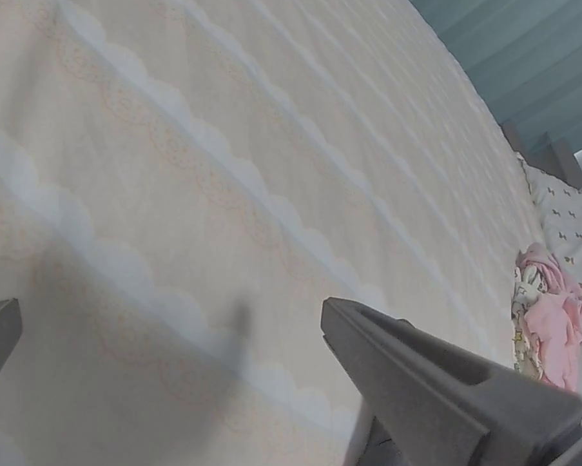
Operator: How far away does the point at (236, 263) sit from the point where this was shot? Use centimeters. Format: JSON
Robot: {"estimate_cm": 15.2}
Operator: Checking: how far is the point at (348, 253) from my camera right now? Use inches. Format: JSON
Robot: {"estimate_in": 8.6}
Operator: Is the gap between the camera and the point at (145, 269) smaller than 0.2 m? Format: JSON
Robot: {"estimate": true}
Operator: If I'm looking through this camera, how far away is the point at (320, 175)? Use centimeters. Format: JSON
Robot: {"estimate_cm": 21.9}
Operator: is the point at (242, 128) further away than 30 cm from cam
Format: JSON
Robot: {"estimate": false}
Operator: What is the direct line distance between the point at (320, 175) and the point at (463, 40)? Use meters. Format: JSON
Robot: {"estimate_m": 1.544}
